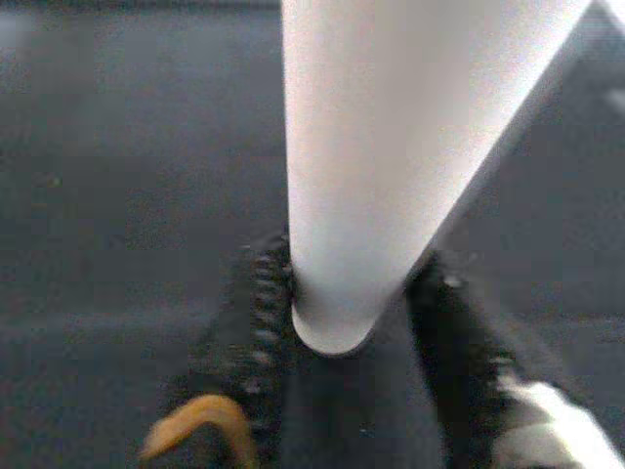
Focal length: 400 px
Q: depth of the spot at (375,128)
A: ~51 millimeters
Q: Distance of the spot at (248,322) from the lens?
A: ~63 millimeters
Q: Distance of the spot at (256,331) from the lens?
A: ~61 millimeters
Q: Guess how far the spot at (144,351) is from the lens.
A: ~106 millimeters
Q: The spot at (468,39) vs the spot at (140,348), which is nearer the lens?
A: the spot at (468,39)
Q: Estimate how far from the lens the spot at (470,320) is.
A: ~65 millimeters
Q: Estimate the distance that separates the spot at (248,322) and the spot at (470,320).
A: ~36 millimeters
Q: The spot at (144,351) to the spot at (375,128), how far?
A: ~88 millimeters
